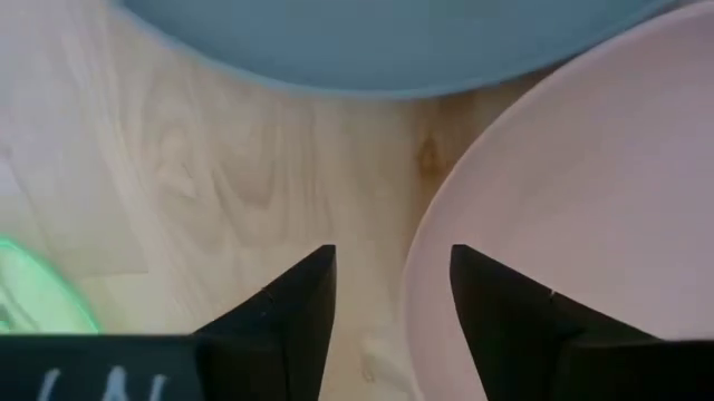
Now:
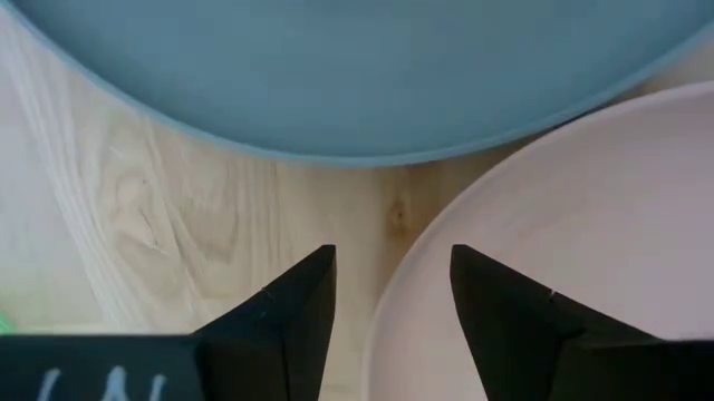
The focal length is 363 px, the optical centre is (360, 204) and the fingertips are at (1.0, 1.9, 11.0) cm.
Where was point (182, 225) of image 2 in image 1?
[221, 174]
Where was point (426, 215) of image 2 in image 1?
[457, 152]
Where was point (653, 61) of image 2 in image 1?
out of view
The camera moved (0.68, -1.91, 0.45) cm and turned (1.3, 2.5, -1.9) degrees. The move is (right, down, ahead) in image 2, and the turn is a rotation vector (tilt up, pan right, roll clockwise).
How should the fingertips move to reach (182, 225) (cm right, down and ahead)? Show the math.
Match in image 1: (221, 174)
Lens distortion: small
With the camera's turn undone = (221, 174) rotated by (-1.3, -2.5, 1.9) degrees = (204, 177)
Parallax in y = 177 - 225 = -48 px
Pixels from centre = 177 - 204 = -27 px
Depth = (focal length × move down - pixels from centre × move ahead) / parallax = (363 × (-1.91) - (-27) × 0.45) / (-48) = (-693.33 - (-12.15)) / (-48) = -681.18 / (-48) = 14.2 cm
Right of the camera = (x - centre x) × depth / focal length = (182 - 360) × 14.2 / 363 = -7.0 cm
Down from the camera = (y - centre y) × depth / focal length = (225 - 204) × 14.2 / 363 = 0.8 cm
Offset = (right, down, depth) - fingertips = (-7.0, 0.8, 14.2) - (1.0, 1.9, 11.0) = (-8.0, -1.1, 3.2) cm
Between the fingers? no
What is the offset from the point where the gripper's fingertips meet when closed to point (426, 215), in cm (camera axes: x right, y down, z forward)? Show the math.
Match in image 1: (457, 152)
Lens distortion: small
With the camera's turn undone = (457, 152) rotated by (-1.3, -2.5, 1.9) degrees = (441, 164)
Parallax in y = 164 - 215 = -51 px
Pixels from centre = 164 - 204 = -40 px
Depth = (focal length × move down - pixels from centre × move ahead) / parallax = (363 × (-1.91) - (-40) × 0.45) / (-51) = (-693.33 - (-18)) / (-51) = -675.33 / (-51) = 13.2 cm
Right of the camera = (x - centre x) × depth / focal length = (426 - 360) × 13.2 / 363 = 2.4 cm
Down from the camera = (y - centre y) × depth / focal length = (215 - 204) × 13.2 / 363 = 0.4 cm
Offset = (right, down, depth) - fingertips = (2.4, 0.4, 13.2) - (1.0, 1.9, 11.0) = (1.4, -1.5, 2.2) cm
Between the fingers? no
